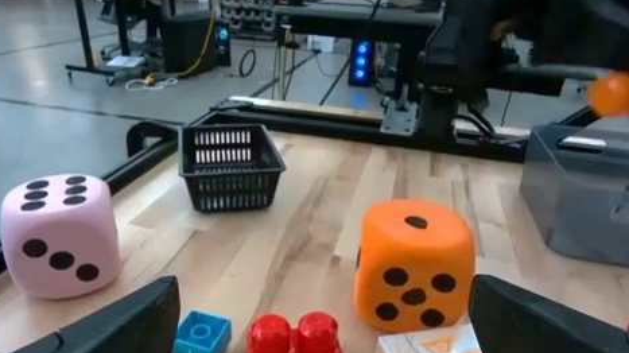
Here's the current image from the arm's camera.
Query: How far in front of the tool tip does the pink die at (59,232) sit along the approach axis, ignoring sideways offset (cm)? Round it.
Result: Around 21 centimeters to go.
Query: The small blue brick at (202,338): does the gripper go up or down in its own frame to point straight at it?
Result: Shift down.
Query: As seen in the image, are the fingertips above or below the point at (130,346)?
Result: The fingertips appear above the point at (130,346) in the image.
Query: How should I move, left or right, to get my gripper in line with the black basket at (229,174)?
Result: For the black basket at (229,174), it's left.
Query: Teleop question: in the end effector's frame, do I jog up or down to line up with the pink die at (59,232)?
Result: For pointing at the pink die at (59,232), the required vertical shift in the gripper's frame is down.
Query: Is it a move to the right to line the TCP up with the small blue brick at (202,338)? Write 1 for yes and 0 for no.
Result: 0
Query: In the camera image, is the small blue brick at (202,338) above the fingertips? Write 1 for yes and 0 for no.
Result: 0.
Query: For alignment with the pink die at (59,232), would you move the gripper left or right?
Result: My answer: left.
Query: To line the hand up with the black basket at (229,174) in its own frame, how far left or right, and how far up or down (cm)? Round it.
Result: It's 7 centimeters left and 6 centimeters down in the gripper's frame.
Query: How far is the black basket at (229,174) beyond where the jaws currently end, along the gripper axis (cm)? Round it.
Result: 35 centimeters along the approach axis.
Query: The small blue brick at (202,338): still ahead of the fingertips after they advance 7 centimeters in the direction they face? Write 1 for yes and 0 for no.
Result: 1
